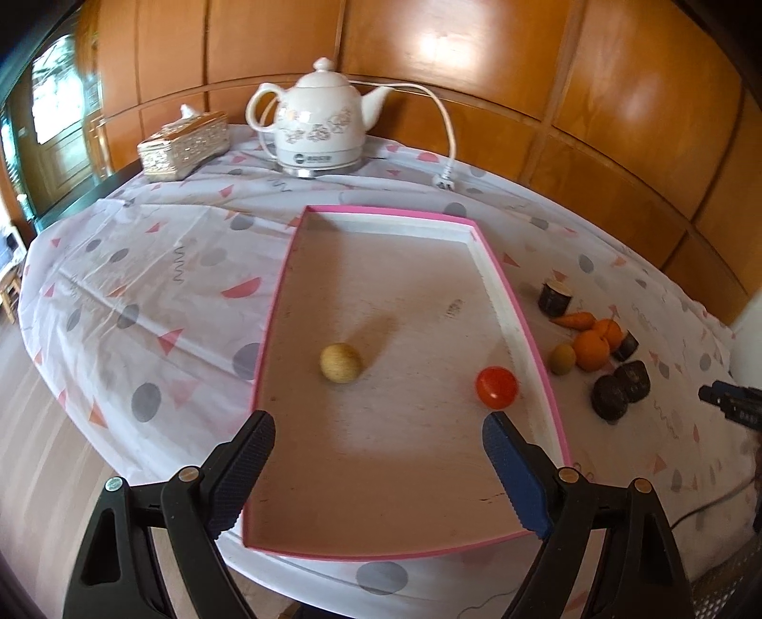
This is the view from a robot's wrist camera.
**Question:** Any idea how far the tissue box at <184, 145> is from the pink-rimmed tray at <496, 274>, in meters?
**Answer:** ~0.556 m

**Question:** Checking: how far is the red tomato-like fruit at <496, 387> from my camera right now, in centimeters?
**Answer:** ~18.3 cm

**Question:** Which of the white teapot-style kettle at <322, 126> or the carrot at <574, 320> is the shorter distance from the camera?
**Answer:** the carrot

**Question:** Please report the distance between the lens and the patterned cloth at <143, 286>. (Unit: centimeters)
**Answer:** ~23.0 cm

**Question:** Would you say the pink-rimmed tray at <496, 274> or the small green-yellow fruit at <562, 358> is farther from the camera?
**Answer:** the pink-rimmed tray

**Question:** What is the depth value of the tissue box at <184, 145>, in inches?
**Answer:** ~14.3 in

